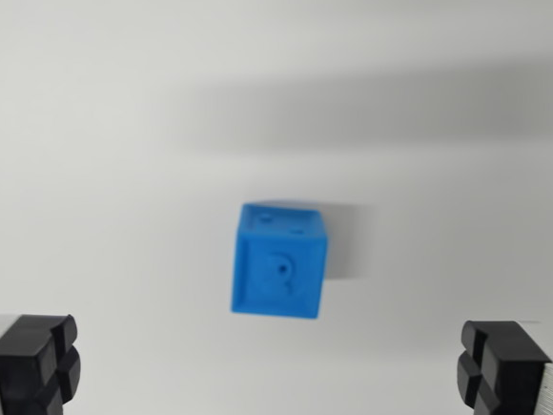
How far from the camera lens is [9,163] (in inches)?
12.47

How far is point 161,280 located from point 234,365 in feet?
0.28

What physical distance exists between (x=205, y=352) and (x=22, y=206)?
0.530 feet

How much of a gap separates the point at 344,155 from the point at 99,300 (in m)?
0.20

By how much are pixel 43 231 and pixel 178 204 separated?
0.309 ft

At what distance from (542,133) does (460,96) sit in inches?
2.31

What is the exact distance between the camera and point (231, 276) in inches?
13.34

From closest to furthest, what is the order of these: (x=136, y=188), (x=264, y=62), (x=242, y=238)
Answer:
(x=242, y=238) < (x=264, y=62) < (x=136, y=188)

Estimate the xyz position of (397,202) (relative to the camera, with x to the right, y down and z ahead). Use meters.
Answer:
(0.081, -0.003, 0.323)

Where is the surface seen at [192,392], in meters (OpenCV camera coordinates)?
(-0.063, 0.139, 0.366)

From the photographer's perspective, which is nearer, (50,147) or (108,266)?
(50,147)

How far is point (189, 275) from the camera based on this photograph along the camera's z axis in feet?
1.11

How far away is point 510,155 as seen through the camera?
0.31 m

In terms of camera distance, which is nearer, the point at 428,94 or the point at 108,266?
the point at 428,94

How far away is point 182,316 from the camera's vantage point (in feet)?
1.14

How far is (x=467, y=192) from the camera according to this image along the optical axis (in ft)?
1.05

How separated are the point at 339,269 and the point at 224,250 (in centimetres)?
8.1

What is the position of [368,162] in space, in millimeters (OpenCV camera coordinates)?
(60, -29, 315)

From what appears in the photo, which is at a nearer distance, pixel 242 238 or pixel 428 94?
pixel 242 238

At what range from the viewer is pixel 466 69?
299 millimetres

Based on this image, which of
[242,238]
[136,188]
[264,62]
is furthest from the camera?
[136,188]

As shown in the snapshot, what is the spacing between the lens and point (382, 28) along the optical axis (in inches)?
11.50

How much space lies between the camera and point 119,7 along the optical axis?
290 millimetres
